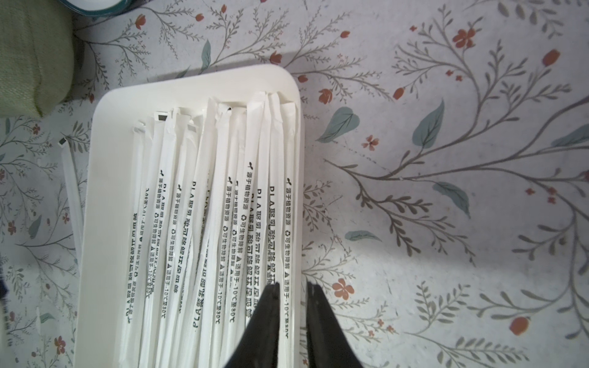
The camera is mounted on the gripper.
The sideways correction needed to align the end effector with the tray at (101, 191) is 172mm left.
The tray at (101, 191) lies ahead of the gripper tips, along the gripper axis, by 98mm.
